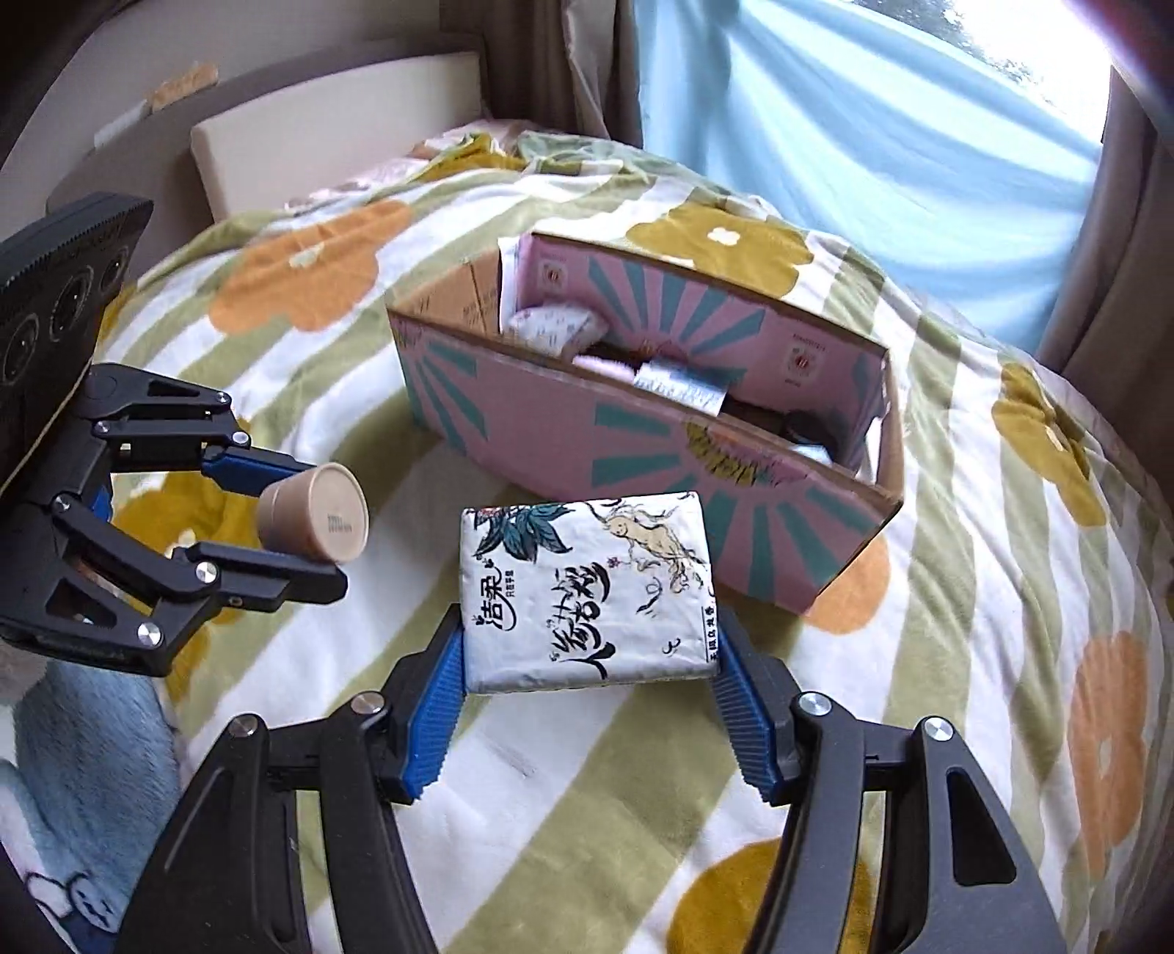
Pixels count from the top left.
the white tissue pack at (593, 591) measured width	6.0 cm.
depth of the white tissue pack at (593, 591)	10.3 cm.
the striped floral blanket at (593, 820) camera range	18.9 cm.
